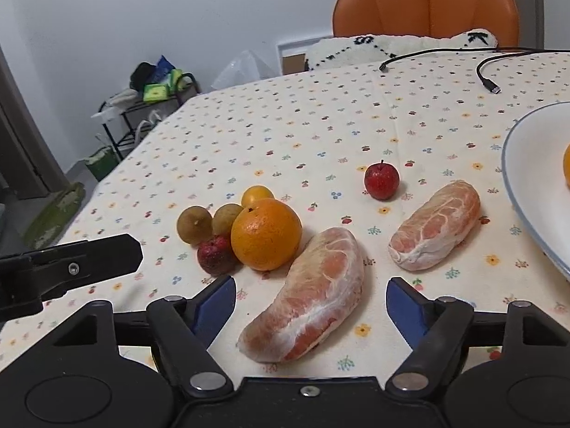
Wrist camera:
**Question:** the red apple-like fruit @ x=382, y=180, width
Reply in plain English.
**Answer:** Roughly 25 millimetres.

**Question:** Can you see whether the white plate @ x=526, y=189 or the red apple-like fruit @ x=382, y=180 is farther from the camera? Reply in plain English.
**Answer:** The red apple-like fruit sits farther back.

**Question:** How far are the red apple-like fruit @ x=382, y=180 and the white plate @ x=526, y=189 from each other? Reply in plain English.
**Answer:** Around 95 millimetres.

